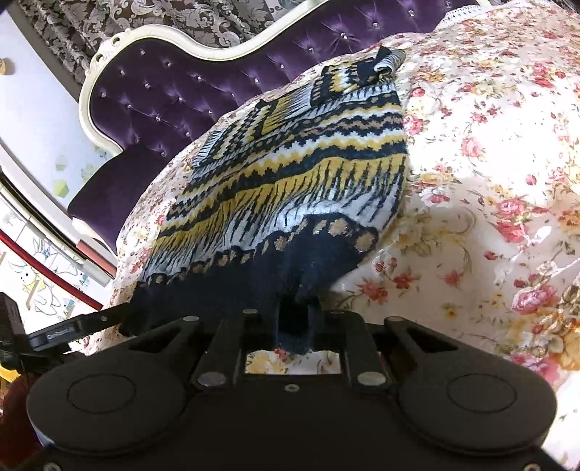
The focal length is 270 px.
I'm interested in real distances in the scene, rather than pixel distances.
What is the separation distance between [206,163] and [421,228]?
1.358 feet

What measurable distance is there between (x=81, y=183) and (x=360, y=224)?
3.581 ft

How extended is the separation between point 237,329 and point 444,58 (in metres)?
0.432

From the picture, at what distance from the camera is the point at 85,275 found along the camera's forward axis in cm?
107.8

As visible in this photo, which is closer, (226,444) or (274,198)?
(226,444)

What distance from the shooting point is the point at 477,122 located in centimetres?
19.6

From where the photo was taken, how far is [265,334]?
90 millimetres

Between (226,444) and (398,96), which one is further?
(398,96)

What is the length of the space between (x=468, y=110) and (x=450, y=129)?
0.034 metres

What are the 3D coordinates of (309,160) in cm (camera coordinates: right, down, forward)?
(1.5, -7.8, 26.2)

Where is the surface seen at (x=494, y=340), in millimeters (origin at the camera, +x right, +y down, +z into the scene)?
(100, 50, 102)

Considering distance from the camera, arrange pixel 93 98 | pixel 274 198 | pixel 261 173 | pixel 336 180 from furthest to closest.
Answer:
pixel 93 98 → pixel 261 173 → pixel 274 198 → pixel 336 180

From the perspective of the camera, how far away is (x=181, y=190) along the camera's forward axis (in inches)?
18.66

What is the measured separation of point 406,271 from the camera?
15.9 centimetres

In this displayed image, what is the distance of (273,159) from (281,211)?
95 millimetres

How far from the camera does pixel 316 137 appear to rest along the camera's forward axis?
27.6 centimetres

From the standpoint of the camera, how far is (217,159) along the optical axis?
1.496 ft

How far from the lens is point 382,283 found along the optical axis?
6.42 inches

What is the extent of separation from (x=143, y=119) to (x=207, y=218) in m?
0.710

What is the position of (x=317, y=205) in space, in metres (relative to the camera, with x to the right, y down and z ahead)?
(0.017, -0.027, 0.211)

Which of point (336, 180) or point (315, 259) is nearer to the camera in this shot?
point (315, 259)

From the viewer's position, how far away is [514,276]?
114mm

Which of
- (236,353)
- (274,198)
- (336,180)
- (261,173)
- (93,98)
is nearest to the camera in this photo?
(236,353)
